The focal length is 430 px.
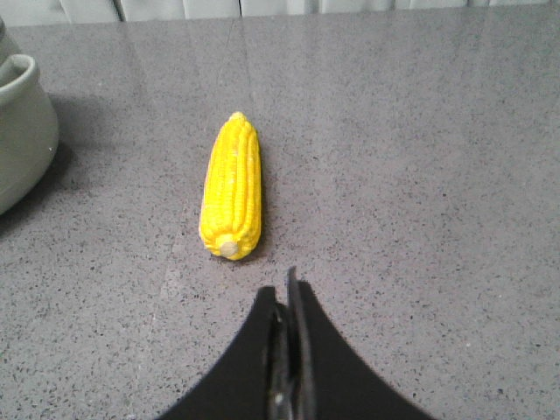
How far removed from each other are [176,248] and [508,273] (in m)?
0.264

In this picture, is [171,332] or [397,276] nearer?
[171,332]

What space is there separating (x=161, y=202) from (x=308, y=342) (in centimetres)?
34.5

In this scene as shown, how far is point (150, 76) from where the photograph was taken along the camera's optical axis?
1.896 ft

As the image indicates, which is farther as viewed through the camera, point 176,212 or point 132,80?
point 132,80

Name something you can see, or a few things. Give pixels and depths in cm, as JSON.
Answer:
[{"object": "corn", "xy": [231, 188], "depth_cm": 34.5}]

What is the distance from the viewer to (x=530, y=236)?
0.353m

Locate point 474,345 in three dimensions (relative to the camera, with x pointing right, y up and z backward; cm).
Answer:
(13.3, -9.8, -29.2)

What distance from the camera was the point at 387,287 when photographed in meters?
0.327

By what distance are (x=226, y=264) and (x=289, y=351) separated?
25.8cm

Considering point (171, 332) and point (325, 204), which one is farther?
point (325, 204)

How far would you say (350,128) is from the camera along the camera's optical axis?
1.549ft

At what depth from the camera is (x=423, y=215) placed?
0.376 m

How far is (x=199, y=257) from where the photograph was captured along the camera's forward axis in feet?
1.178

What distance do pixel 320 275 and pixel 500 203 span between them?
176 millimetres

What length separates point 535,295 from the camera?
0.315 metres

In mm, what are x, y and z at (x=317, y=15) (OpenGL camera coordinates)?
(63, 292, -686)

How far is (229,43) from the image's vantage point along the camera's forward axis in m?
0.634
